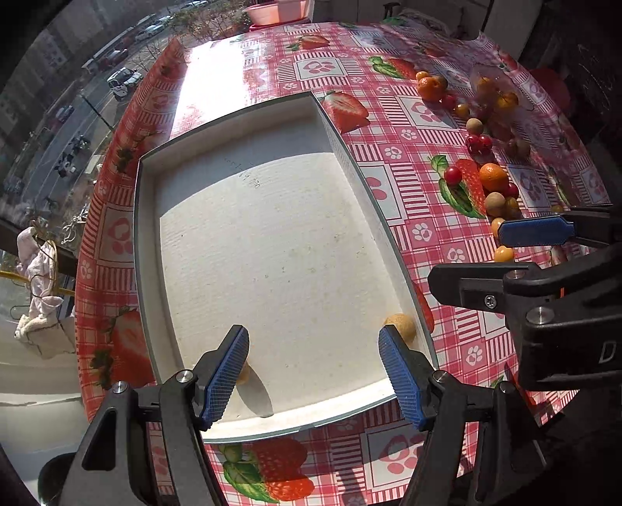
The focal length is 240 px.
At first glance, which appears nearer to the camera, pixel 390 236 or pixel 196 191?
pixel 390 236

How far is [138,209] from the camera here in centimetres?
18.8

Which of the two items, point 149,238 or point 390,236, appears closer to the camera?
point 390,236

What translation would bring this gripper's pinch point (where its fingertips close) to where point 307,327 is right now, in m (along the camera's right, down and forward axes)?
(-0.005, 0.014, 0.054)

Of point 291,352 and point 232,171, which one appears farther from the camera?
point 232,171

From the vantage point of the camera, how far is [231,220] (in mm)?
208

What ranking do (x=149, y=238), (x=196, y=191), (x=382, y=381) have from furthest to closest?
(x=196, y=191) > (x=149, y=238) > (x=382, y=381)

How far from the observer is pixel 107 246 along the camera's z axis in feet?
0.60

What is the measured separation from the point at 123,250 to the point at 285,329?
195 millimetres

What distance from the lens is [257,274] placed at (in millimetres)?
196

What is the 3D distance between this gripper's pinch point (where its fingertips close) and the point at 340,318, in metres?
0.06

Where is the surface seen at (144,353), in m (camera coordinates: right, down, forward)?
(-0.166, 0.086, 0.181)

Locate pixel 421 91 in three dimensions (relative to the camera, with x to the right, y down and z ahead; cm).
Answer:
(14.6, -23.4, 23.6)

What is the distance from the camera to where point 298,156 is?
22.2 centimetres

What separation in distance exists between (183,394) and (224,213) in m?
0.18

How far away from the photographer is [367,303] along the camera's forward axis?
18.7 centimetres

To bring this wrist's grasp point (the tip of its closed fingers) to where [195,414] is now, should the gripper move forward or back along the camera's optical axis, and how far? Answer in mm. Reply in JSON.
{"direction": "back", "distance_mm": 71}

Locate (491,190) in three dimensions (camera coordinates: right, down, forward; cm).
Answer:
(19.2, -8.1, 19.7)

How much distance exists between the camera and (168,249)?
20.6 cm

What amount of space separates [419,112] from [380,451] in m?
0.38

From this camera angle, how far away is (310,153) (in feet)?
0.73

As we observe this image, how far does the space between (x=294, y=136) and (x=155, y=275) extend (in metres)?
0.20

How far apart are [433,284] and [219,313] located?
16.8 cm

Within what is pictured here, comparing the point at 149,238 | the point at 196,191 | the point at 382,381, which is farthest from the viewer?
the point at 196,191

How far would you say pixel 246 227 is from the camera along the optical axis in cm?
20.6

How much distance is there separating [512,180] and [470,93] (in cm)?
18.8

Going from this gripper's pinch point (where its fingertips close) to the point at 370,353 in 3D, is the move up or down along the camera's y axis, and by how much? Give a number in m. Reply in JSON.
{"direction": "down", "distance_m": 0.035}
